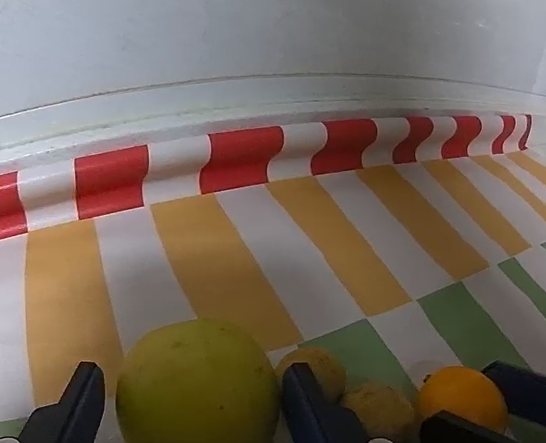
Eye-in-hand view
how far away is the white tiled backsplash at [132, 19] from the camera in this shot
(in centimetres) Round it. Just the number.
18

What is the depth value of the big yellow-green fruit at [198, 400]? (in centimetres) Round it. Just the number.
9

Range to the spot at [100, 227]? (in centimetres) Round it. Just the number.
20

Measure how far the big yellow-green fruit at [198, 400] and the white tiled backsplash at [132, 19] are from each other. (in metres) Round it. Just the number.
0.18

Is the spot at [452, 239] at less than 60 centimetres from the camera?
Yes.

